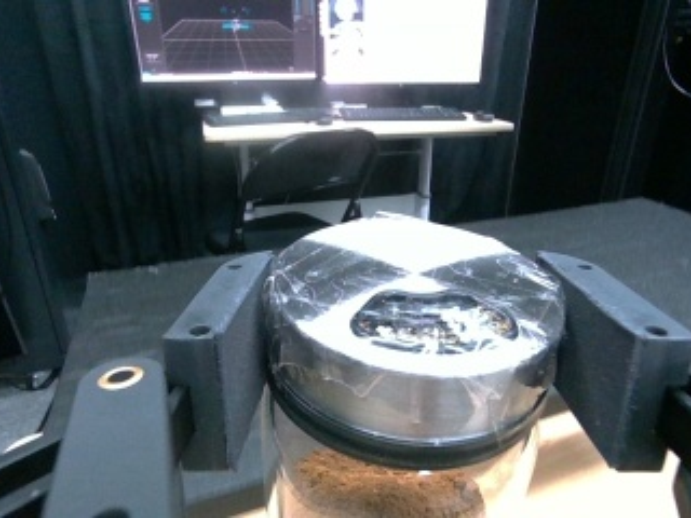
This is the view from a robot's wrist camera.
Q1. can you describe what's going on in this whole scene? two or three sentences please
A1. a dark two-fingered gripper is around a glass jar with a shiny metal lid and brown powder inside. behind it there's a dark table surface, then a black folding chair at a light-topped desk with keyboards and lit screens. dark curtains hang around the back of the room.

Q2. In three-dimensional space, how far apart are the jar lid at pixel column 415, row 292 and the point at column 424, row 195 (m)? Format: JSON
A2. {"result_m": 2.15}

Q3. i need the depth for the point at column 175, row 121
Give it in m. Format: JSON
A3. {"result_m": 2.03}

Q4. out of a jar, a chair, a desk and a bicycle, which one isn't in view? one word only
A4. bicycle

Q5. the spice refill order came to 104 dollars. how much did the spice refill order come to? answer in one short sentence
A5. it came to 104 dollars.

Q6. Tell me how far into the scene the point at column 31, row 160 sits, measured from the camera. Give it in m. Format: JSON
A6. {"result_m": 1.36}

Q7. Estimate how far from the lens the jar lid at pixel column 415, row 292 is. Give it in m. Format: JSON
A7. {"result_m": 0.08}

